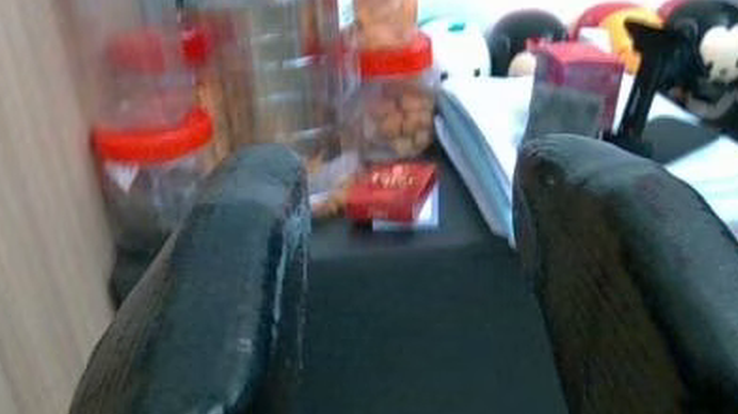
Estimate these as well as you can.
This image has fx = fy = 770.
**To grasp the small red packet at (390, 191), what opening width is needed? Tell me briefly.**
7.6 centimeters

